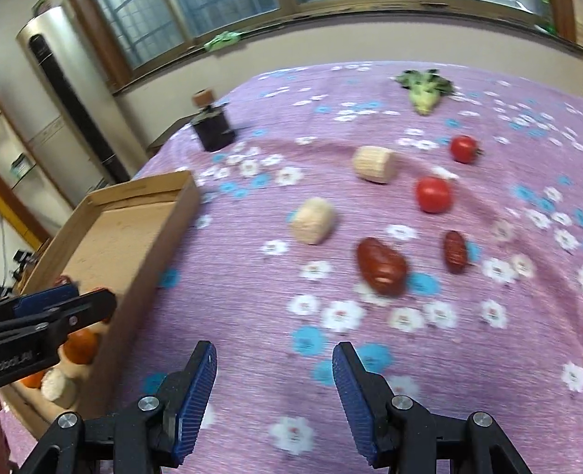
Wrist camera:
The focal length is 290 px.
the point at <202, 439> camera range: 13.7 cm.
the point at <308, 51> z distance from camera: 114.3 cm.
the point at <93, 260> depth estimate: 29.1 cm.
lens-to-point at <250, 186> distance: 31.0 cm.
